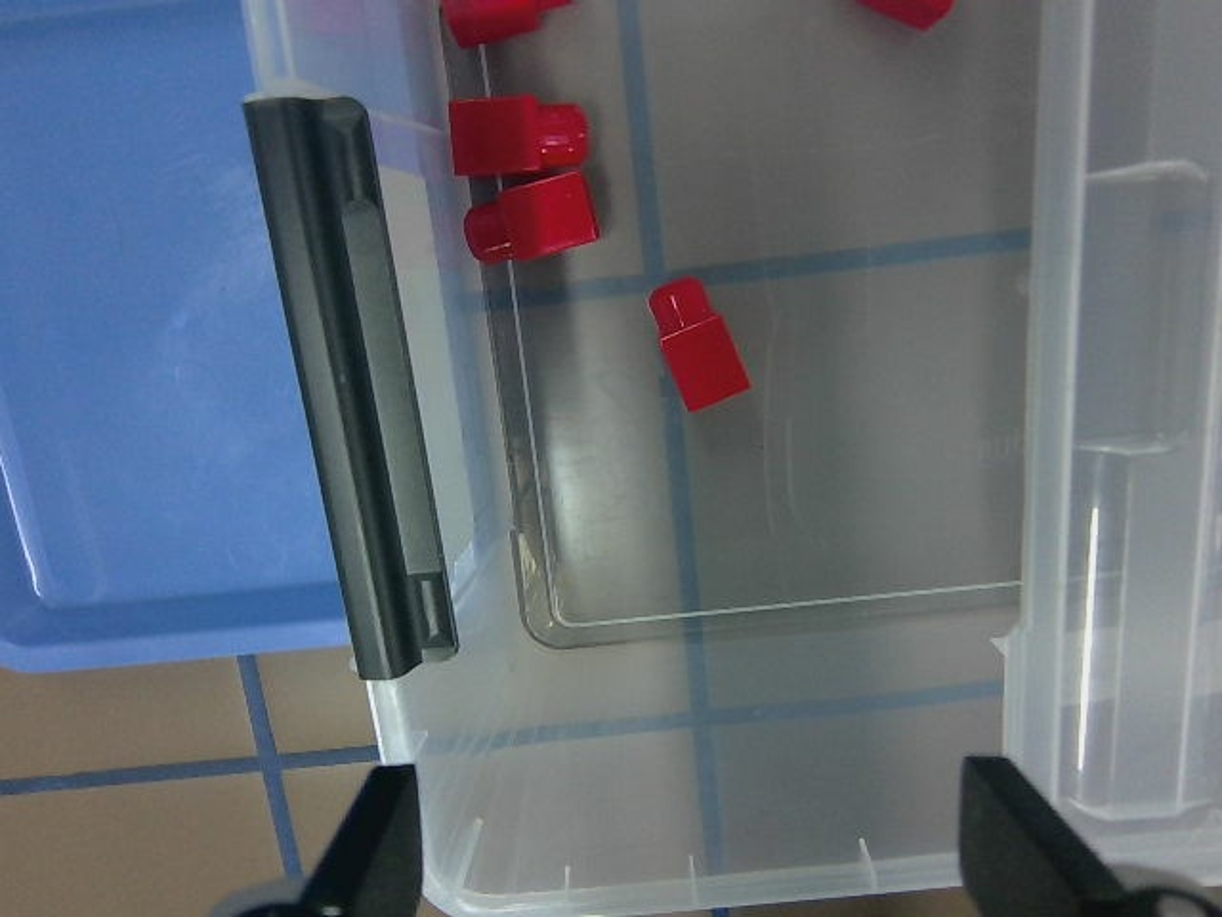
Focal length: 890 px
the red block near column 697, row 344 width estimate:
31 millimeters
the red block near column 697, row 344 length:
57 millimeters
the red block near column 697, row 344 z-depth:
398 millimeters
